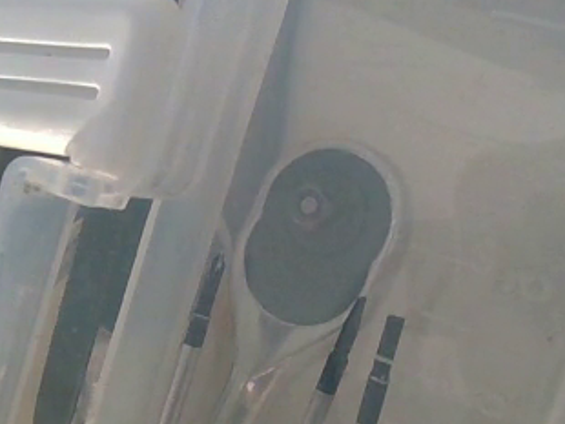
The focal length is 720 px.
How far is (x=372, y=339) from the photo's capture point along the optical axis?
18.1 cm

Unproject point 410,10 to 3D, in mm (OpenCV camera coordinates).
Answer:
(33, -51, 189)

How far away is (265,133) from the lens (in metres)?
0.197

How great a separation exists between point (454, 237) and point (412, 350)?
0.030 metres

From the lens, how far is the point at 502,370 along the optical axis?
17.3 centimetres

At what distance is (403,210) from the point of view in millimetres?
183

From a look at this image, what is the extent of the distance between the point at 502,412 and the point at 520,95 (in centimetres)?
7.7

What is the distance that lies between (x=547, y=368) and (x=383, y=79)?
8.2 cm

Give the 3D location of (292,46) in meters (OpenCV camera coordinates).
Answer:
(0.003, -0.044, 0.198)

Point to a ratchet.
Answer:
[310, 237]

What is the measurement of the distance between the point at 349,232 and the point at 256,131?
39mm

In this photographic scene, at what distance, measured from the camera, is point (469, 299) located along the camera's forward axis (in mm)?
176

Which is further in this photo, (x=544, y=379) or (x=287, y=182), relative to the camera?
(x=287, y=182)

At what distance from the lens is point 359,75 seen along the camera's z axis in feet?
0.626

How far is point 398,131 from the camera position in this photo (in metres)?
0.186

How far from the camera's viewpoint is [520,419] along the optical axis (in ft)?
0.559
